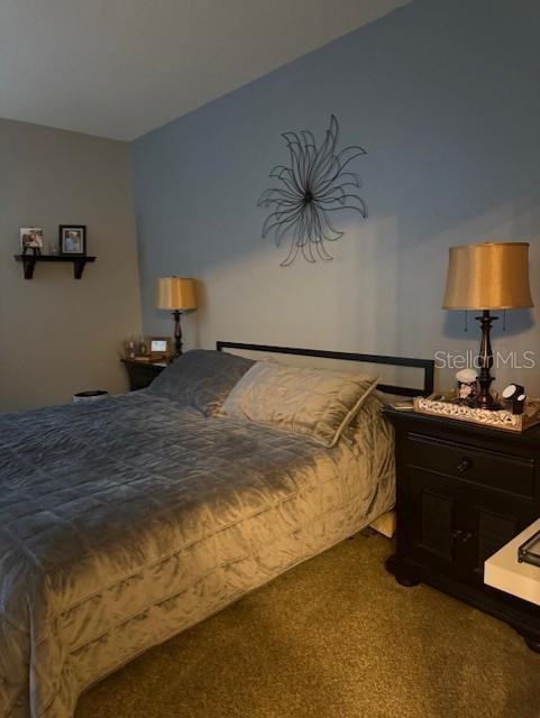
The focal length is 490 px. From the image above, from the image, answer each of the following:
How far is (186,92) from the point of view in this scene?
3191 millimetres

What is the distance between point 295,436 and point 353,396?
0.32m

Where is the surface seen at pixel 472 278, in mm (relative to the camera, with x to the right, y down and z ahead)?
(734, -292, 1789)

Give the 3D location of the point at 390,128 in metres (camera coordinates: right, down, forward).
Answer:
(0.59, -1.13, 2.41)

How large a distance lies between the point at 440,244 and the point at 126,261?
287 centimetres

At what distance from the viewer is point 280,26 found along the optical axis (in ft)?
7.95

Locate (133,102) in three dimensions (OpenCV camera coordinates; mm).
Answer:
(-922, -1727, 3314)

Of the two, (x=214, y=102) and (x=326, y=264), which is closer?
(x=326, y=264)

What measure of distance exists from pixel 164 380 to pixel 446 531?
189 centimetres

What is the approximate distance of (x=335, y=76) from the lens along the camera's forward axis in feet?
8.55

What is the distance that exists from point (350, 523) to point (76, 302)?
2959 millimetres

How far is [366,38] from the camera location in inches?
96.3

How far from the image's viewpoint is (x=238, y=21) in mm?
2367

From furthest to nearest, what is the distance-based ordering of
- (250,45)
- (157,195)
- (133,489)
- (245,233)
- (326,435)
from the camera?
(157,195) > (245,233) > (250,45) > (326,435) > (133,489)

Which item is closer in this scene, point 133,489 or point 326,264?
point 133,489

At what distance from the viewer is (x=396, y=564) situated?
2.13 m

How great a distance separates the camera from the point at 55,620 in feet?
4.10

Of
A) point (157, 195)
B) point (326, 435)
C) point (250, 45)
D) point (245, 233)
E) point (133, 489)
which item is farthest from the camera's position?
point (157, 195)

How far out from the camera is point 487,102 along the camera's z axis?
2.06m

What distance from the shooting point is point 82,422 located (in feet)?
8.32

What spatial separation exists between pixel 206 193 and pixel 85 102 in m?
0.96

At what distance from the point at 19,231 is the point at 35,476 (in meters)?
2.49

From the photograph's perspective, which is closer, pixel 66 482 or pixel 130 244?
pixel 66 482
